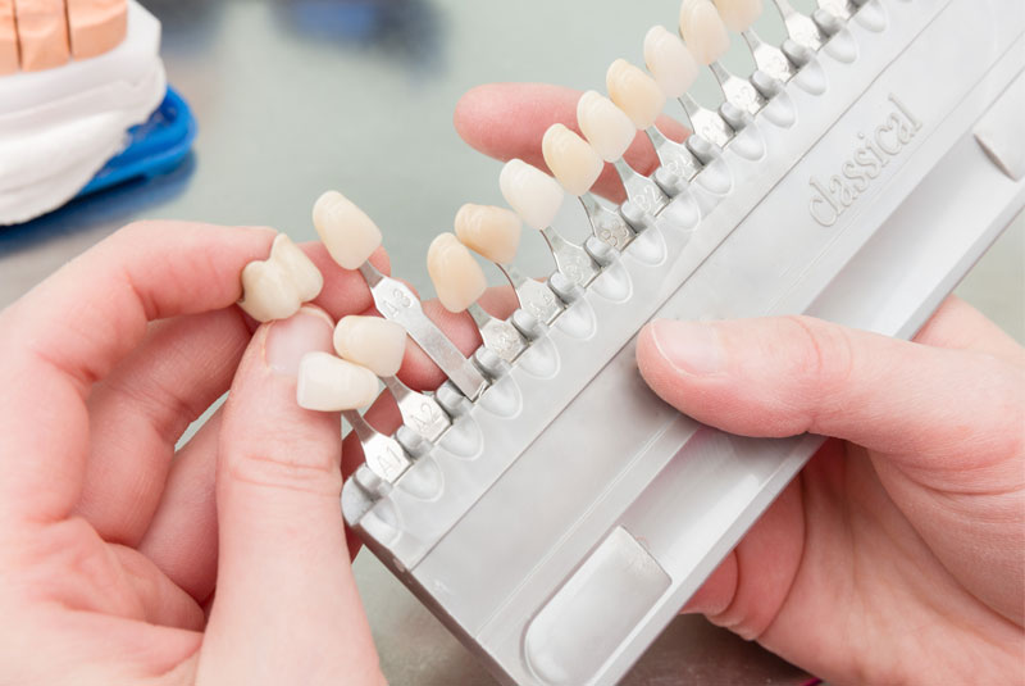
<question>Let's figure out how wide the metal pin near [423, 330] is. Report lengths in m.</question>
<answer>0.005 meters</answer>
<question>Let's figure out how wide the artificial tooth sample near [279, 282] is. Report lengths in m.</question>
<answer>0.011 meters</answer>
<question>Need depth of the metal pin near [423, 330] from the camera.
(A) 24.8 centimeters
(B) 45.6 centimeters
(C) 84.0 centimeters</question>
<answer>A</answer>
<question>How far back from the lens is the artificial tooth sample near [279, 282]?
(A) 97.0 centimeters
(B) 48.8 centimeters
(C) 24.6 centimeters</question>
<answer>C</answer>
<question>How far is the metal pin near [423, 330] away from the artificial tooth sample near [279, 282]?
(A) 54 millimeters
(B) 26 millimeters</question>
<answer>B</answer>
